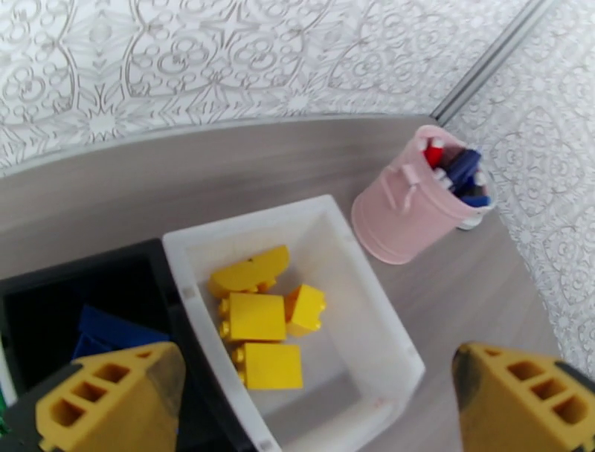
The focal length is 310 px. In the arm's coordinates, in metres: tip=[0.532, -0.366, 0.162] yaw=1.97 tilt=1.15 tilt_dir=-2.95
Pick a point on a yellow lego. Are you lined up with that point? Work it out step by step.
Yellow lego: pixel (267, 366)
Going straight down, the gripper lands at: (242, 384)
Gap right in the picture ≈ 0.015 m
Gap up in the picture ≈ 0.015 m
Picture right, in the arm's axes = (cos(yaw), sin(yaw)) = (cos(1.97), sin(1.97)) = (-0.389, 0.921)
Picture up, in the arm's axes = (-sin(yaw), cos(yaw)) = (-0.921, -0.389)
Move = gap right × picture right + gap up × picture up = 0.015 × (-0.389, 0.921) + 0.015 × (-0.921, -0.389) = (-0.020, 0.008) m
Target = tip + move = (0.532, -0.366) + (-0.020, 0.008) = (0.512, -0.358) m
Length of the move = √((-0.020)² + 0.008²) = 0.022 m
Lined up (within 0.02 m)? 0.022 ≥ 0.02, so no
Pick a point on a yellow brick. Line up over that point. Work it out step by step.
Yellow brick: pixel (304, 303)
Going straight down, the gripper lands at: (242, 384)
Gap right in the picture ≈ 0.041 m
Gap up in the picture ≈ 0.064 m
Picture right, in the arm's axes = (cos(yaw), sin(yaw)) = (cos(1.97), sin(1.97)) = (-0.389, 0.921)
Picture up, in the arm's axes = (-sin(yaw), cos(yaw)) = (-0.921, -0.389)
Move = gap right × picture right + gap up × picture up = 0.041 × (-0.389, 0.921) + 0.064 × (-0.921, -0.389) = (-0.075, 0.013) m
Target = tip + move = (0.532, -0.366) + (-0.075, 0.013) = (0.457, -0.353) m
Length of the move = √((-0.075)² + 0.013²) = 0.076 m
Lined up before moving (within 0.02 m)? 0.076 ≥ 0.02, so no
